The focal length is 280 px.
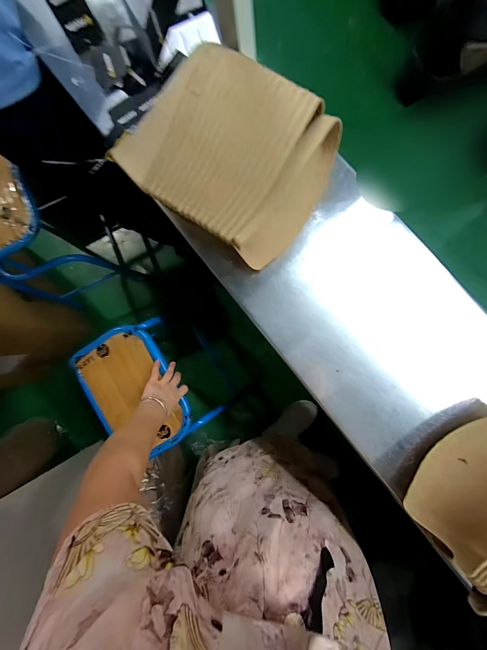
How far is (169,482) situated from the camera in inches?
41.11

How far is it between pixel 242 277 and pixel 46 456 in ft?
3.946

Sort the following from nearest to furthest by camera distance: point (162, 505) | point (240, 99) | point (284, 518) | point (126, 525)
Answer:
point (126, 525) → point (240, 99) → point (284, 518) → point (162, 505)

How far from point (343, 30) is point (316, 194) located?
283mm

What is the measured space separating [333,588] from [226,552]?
0.206m

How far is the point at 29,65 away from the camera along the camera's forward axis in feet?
1.454

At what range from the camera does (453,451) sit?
33.9 centimetres

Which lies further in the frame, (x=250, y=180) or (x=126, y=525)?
(x=250, y=180)

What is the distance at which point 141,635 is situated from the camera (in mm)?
152

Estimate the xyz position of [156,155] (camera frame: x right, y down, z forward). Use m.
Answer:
(-0.097, -0.188, 0.308)

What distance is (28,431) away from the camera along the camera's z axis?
3.589 ft

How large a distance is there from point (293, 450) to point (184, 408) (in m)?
0.375

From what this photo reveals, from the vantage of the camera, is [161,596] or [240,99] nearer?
[161,596]

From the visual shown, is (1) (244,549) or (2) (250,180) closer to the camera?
(2) (250,180)

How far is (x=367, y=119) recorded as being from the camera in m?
0.446

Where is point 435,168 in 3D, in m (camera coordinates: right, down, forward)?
(0.280, -0.229, 0.404)

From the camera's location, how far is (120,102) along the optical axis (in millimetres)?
413

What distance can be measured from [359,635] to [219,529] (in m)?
0.284

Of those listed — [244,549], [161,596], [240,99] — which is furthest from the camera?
[244,549]

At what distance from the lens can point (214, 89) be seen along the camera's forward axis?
0.923 feet

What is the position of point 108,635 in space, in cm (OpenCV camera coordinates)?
(-6.8, 15.6, 13.9)

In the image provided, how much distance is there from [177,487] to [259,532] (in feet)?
1.793

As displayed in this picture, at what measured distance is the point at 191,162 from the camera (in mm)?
302
